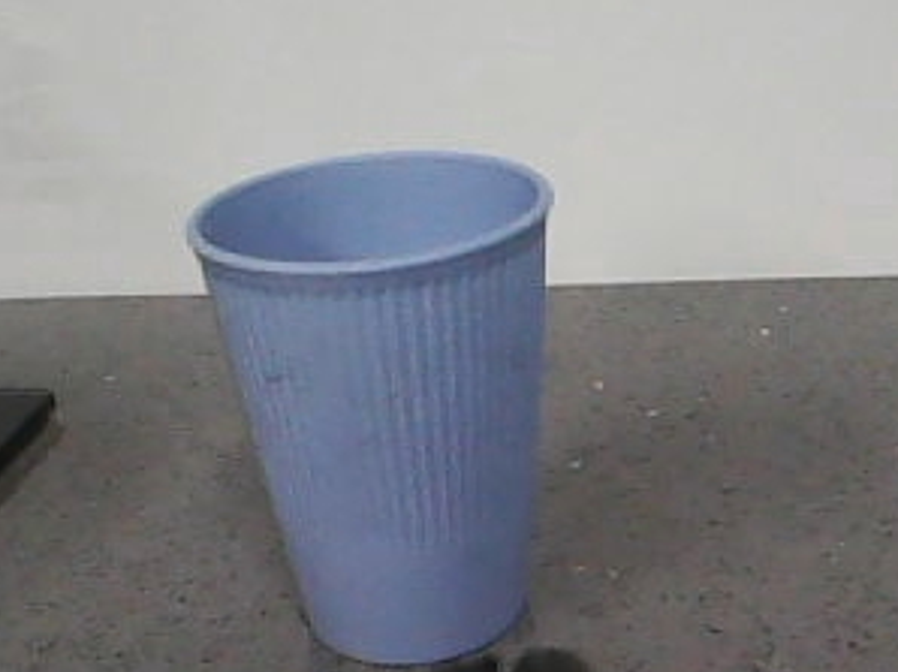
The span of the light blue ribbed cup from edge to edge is 0.07 m.
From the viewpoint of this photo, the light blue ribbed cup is 0.30 m away.
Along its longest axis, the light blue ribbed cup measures 0.13 m.
